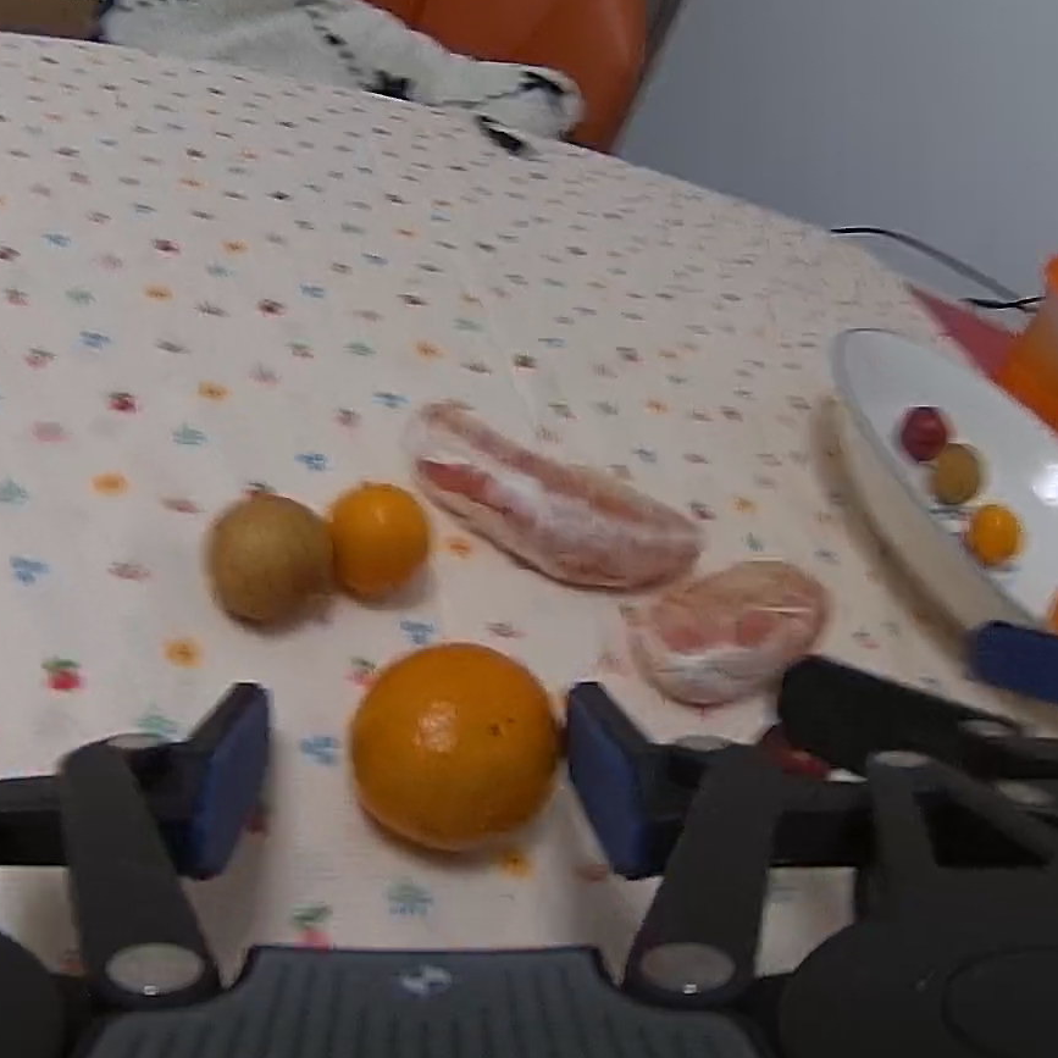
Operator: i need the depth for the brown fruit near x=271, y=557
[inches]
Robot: approx. 7.2 inches
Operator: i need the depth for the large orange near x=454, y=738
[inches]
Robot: approx. 5.7 inches
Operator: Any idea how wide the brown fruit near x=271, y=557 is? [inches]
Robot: approx. 1.0 inches
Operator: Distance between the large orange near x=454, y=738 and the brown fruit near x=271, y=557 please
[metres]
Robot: approx. 0.059 metres
